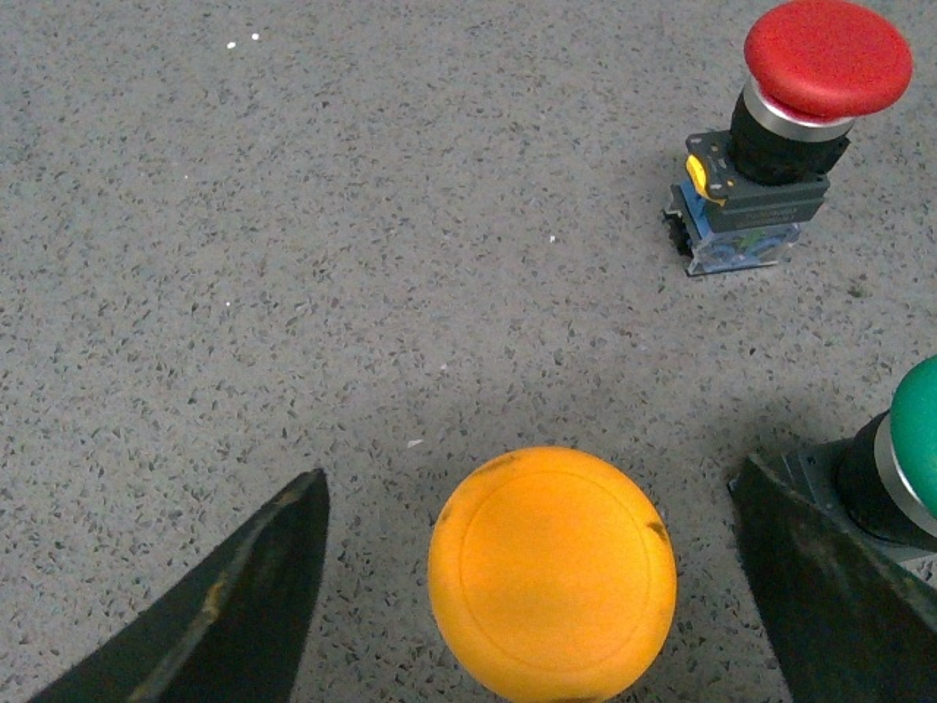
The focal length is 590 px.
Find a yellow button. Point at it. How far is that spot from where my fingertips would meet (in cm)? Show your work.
Where the fingertips would meet: at (519, 483), depth ≈ 10.2 cm
Yellow button: at (554, 571), depth ≈ 8.5 cm
Ahead = object depth − fingertip depth = 8.5 − 10.2 = -1.7 cm
Right of the fingertips ≈ 0.4 cm
Down from the fingertips ≈ 1.0 cm
Distance = √(ahead² + right² + down²) = √((-1.7)² + 0.4² + 1.0²) = 2.0 cm
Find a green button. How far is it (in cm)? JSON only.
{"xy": [915, 396], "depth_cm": 10.4}
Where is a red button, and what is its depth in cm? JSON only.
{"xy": [830, 59], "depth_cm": 13.9}
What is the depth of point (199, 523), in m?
0.16
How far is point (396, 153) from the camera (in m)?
0.23
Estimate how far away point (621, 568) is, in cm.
8.5
